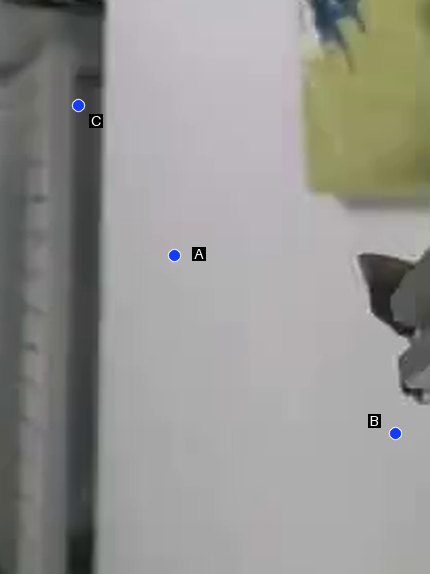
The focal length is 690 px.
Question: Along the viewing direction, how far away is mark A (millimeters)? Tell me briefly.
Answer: From where the picture was taken, mark A is about 462 mm away.

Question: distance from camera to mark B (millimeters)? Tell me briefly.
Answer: The camera is separated from mark B by 284 mm.

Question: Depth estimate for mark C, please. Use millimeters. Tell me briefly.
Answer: The depth of mark C is 1333 mm.

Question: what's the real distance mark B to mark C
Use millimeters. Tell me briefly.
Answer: The distance from mark B to mark C is 1180 mm.

